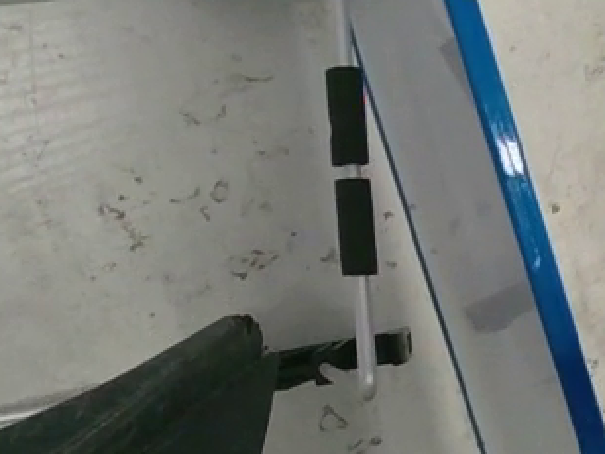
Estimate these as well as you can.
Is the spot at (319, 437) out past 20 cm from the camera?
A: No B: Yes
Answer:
B
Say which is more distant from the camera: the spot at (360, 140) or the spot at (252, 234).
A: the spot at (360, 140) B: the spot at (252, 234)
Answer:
B
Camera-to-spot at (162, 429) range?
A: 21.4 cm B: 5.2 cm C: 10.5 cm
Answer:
C
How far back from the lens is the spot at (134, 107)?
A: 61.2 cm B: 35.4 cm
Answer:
B
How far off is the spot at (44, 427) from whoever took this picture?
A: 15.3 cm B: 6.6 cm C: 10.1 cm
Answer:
C
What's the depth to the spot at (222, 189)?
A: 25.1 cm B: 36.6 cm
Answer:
B
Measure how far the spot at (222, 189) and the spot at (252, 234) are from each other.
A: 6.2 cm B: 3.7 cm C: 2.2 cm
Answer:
C
